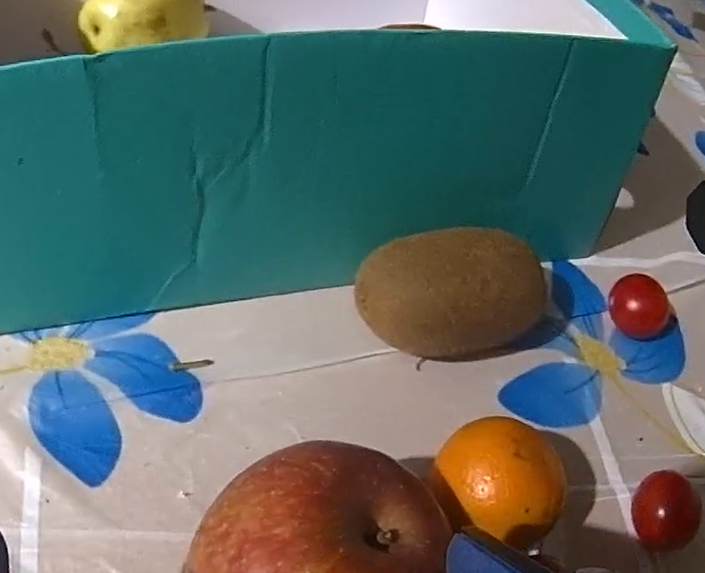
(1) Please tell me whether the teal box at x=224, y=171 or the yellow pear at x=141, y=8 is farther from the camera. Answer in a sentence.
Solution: Measured from the camera, the farther of the teal box at x=224, y=171 and the yellow pear at x=141, y=8 is the yellow pear.
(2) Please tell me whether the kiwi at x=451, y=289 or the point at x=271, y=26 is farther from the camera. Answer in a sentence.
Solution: Measured from the camera, the farther of the kiwi at x=451, y=289 and the point at x=271, y=26 is the point at x=271, y=26.
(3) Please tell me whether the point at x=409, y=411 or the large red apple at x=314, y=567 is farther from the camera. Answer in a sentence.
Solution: Measured from the camera, the farther of the point at x=409, y=411 and the large red apple at x=314, y=567 is the point at x=409, y=411.
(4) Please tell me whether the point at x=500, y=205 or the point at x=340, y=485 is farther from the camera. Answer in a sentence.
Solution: Measured from the camera, the farther of the point at x=500, y=205 and the point at x=340, y=485 is the point at x=500, y=205.
